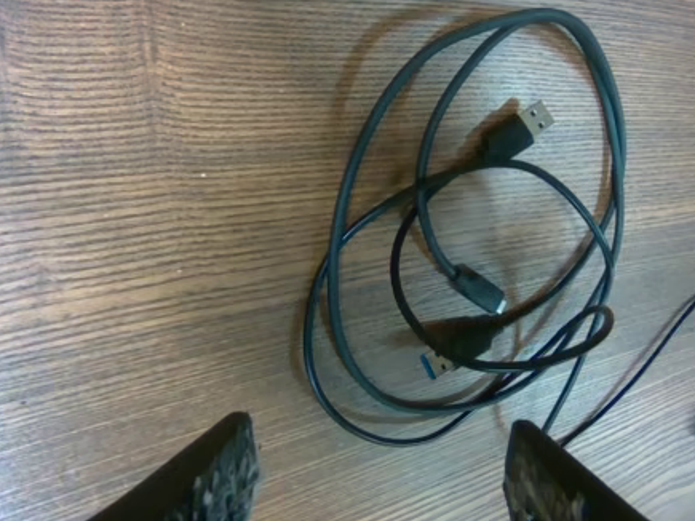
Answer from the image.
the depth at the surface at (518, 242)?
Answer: 24.3 cm
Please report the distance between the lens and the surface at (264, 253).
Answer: 18.9 cm
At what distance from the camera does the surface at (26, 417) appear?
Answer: 17.1 cm
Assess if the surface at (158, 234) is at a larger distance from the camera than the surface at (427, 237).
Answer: no
